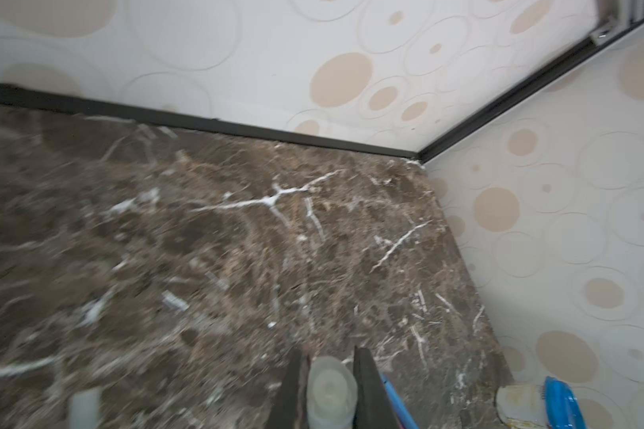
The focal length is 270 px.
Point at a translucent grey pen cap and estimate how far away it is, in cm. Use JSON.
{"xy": [332, 391], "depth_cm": 7.2}
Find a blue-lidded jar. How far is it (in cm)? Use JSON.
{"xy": [541, 407], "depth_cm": 45.6}
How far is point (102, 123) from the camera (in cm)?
27.6
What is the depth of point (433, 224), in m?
0.635
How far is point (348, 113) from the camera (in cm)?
50.5
